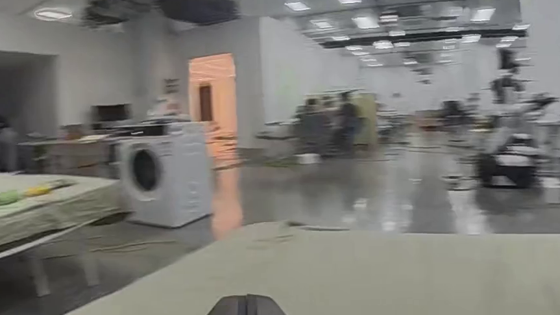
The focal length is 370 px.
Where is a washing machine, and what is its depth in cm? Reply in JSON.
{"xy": [162, 158], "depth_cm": 282.7}
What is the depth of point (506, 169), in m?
3.393
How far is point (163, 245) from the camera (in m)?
2.474
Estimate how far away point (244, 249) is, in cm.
108.5
